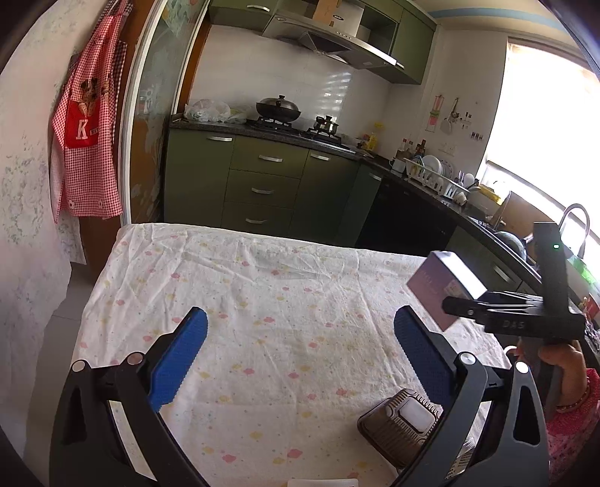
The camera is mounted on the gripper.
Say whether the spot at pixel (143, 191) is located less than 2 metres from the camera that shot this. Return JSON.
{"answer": true}
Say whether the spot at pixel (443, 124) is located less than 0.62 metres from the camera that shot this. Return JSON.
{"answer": false}
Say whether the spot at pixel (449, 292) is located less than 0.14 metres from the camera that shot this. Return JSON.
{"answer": false}
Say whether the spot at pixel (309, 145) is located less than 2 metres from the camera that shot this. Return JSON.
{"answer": true}
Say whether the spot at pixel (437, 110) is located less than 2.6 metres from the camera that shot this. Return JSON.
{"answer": true}
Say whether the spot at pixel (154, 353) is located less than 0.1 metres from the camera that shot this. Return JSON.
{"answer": true}
